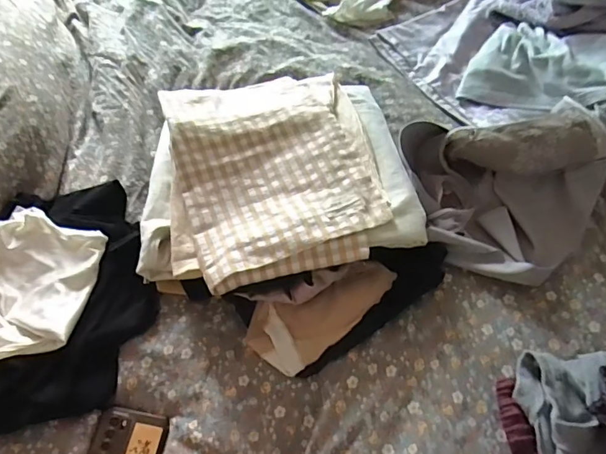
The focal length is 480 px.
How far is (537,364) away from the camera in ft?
1.580

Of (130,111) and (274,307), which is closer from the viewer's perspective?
(274,307)

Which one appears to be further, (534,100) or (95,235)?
(534,100)

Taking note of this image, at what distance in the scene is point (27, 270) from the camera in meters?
0.583

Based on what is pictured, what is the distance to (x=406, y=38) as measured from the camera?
0.862 meters

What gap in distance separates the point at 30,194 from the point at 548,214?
68.9cm

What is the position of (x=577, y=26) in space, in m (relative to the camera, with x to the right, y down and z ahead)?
(0.421, -0.308, 0.763)

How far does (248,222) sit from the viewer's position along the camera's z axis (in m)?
0.570

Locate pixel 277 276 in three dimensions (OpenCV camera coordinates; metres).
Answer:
(-0.029, 0.057, 0.543)

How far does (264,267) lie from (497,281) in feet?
0.925

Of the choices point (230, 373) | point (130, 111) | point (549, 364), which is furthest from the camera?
point (130, 111)

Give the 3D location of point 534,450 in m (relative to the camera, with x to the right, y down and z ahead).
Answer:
(0.206, 0.200, 0.441)

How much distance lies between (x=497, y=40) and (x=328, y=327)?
55.5 centimetres

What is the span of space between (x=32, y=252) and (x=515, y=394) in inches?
22.56

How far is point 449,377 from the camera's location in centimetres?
51.9

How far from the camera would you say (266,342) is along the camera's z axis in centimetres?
55.2

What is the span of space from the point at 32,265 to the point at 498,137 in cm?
60.3

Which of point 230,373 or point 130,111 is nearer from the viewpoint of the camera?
point 230,373

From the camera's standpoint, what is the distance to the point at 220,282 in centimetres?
52.3

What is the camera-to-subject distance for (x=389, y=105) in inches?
30.22

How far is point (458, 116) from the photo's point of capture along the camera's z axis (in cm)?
75.1

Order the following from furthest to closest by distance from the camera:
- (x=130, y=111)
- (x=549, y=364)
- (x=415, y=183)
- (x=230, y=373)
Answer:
(x=130, y=111) > (x=415, y=183) > (x=230, y=373) > (x=549, y=364)

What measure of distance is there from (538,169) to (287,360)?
38.4 cm
